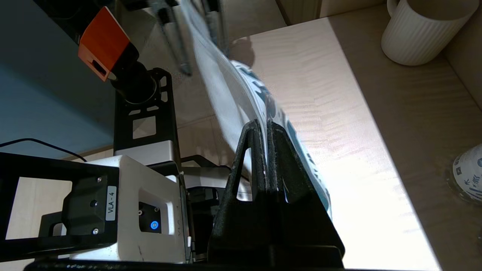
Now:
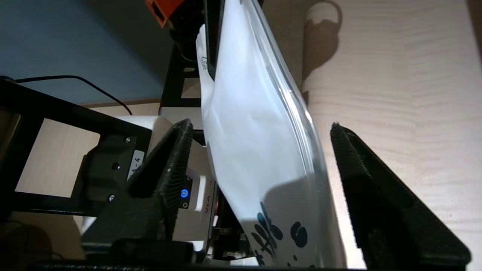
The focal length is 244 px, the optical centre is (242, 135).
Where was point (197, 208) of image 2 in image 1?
[170, 232]
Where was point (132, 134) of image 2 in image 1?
[102, 174]
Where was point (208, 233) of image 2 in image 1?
[185, 254]
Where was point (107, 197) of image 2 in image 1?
[90, 231]
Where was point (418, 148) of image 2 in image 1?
[326, 134]
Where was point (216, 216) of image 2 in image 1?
[189, 237]
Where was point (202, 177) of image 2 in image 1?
[169, 203]
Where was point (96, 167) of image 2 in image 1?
[75, 209]
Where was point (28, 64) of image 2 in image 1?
out of view
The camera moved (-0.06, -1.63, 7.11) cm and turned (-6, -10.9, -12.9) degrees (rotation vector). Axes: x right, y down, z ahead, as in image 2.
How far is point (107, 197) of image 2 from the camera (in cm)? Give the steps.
In image 1: (90, 231)
Lens distortion: small
Without the rotation = (90, 231) rotated by (6, 10.9, 12.9) degrees = (139, 168)
Disparity in x = 139 - 107 = 32 px
Pixels from centre = 139 - 242 = -103 px
Depth = (focal length · move right - pixels from centre · move ahead) / disparity = (244 · (-0.06) - (-103) · 7.11) / 32 = (-14.64 - (-732.33)) / 32 = 717.69 / 32 = 22.4 cm
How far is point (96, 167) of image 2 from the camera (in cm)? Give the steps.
In image 1: (75, 209)
Lens distortion: small
Without the rotation = (75, 209) rotated by (6, 10.9, 12.9) degrees = (130, 147)
Disparity in x = 130 - 96 = 34 px
Pixels from centre = 130 - 242 = -112 px
Depth = (focal length · move right - pixels from centre · move ahead) / disparity = (244 · (-0.06) - (-112) · 7.11) / 34 = (-14.64 - (-796.32)) / 34 = 781.68 / 34 = 23.0 cm
